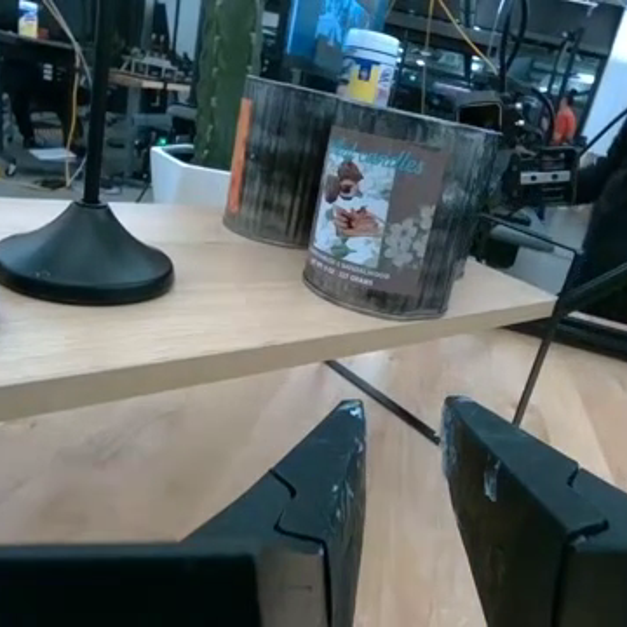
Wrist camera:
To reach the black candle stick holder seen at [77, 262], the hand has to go left.
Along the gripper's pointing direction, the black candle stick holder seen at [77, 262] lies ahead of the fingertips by 11.0 cm.
